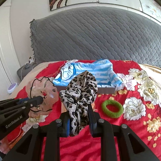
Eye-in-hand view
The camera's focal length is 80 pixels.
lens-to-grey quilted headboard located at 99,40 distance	608mm
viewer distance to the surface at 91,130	62mm
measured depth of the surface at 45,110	151mm
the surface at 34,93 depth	145mm
